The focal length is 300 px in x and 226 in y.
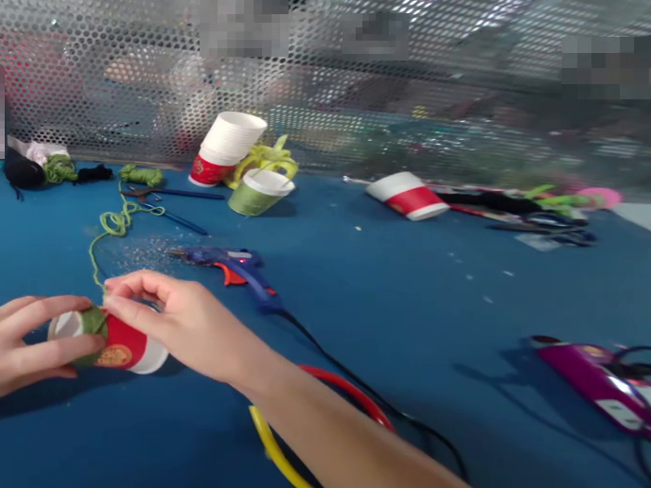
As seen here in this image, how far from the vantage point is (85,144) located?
0.416 meters

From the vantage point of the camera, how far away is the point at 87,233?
0.319 m

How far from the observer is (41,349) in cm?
13.5

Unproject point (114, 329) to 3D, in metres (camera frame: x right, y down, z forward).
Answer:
(-0.124, 0.089, 0.196)

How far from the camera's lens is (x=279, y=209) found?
1.939 ft

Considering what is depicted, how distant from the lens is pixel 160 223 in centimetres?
40.7

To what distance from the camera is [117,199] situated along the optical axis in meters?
0.391

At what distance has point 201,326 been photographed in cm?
19.7

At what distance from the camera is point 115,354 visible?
0.649 ft

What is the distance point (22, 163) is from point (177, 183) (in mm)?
270

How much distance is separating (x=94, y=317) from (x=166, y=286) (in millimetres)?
64

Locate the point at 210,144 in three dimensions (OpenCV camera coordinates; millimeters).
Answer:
(-132, -203, 475)

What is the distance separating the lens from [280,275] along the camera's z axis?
0.458 meters

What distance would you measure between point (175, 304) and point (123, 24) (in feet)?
1.422

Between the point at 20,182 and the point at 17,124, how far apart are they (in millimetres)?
152

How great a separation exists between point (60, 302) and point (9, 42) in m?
0.441

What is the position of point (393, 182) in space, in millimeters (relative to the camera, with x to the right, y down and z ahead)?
(112, -152, 759)

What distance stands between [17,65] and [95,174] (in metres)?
0.234
